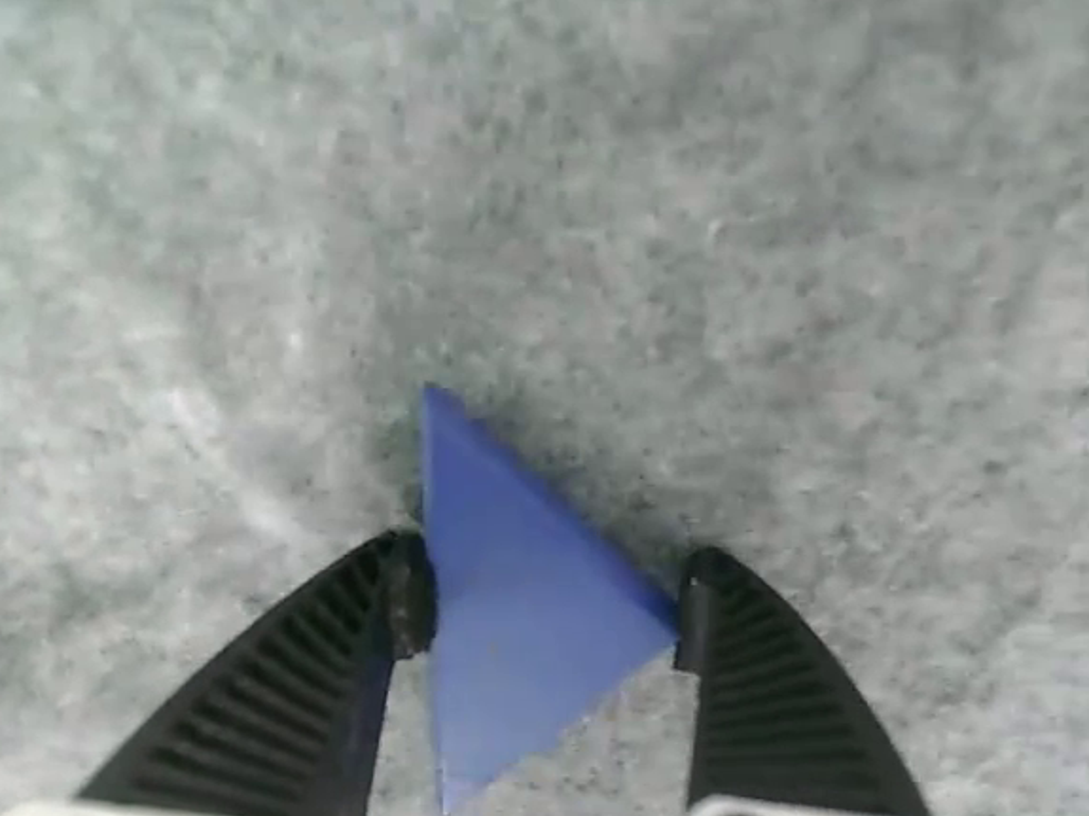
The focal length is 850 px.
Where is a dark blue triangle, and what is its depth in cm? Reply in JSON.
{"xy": [552, 618], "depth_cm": 11.4}
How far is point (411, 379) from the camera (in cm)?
10.7
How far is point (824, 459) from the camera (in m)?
0.11
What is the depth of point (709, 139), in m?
0.10
